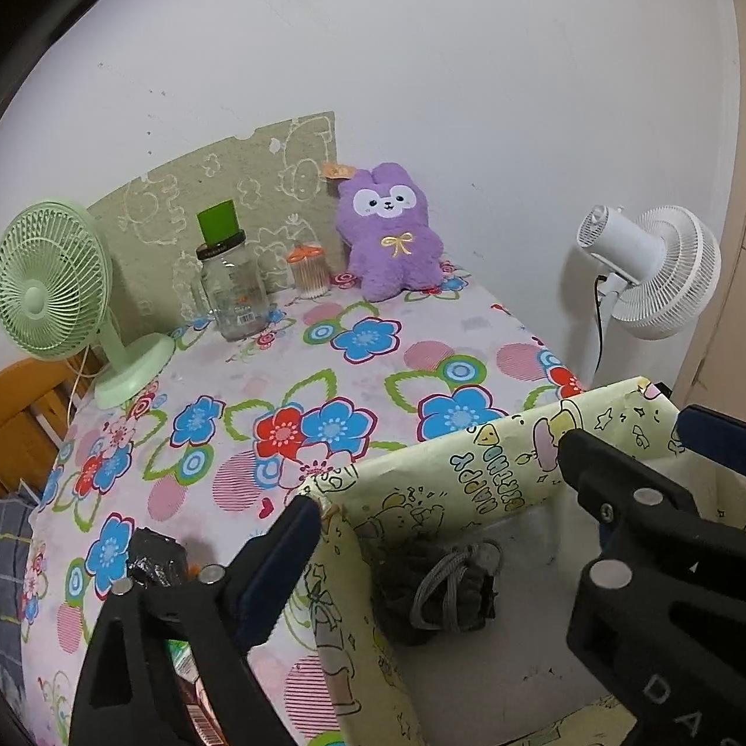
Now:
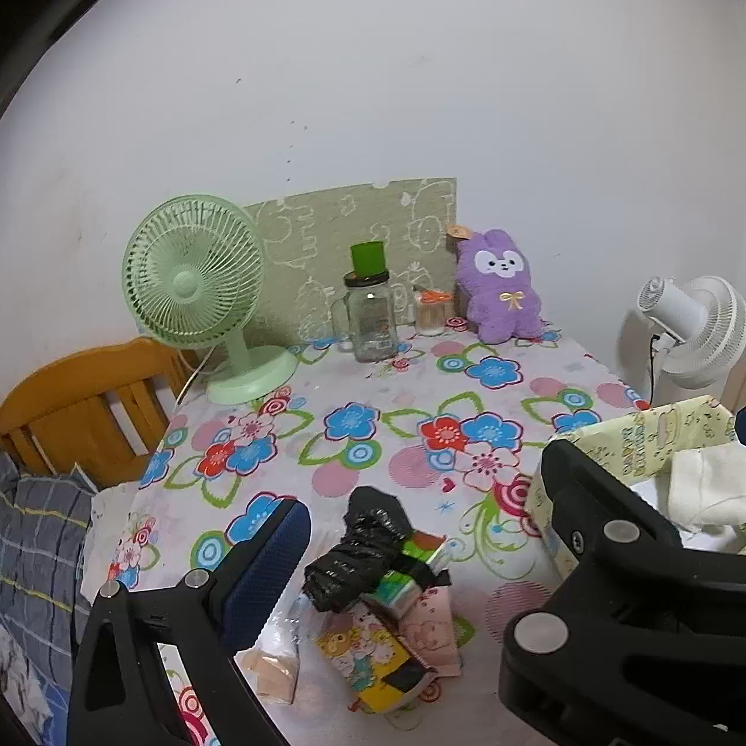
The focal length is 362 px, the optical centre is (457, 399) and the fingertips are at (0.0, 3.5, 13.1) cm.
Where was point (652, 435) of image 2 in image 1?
[525, 455]
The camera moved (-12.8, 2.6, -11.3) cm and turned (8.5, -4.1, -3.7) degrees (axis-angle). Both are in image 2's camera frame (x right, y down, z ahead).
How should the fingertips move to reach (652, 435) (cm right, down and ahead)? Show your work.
Match in image 1: (525, 455)
Lens distortion: too large to triangulate
Depth ≈ 28.7 cm
Right of the camera ≈ 17.3 cm
Down from the camera ≈ 3.2 cm
From the fingertips = (right, down, depth) - fingertips = (17.3, 3.2, 28.7) - (0.0, 3.5, 13.1) = (17.3, -0.3, 15.6) cm
Would closing now pinch that exact spot? no
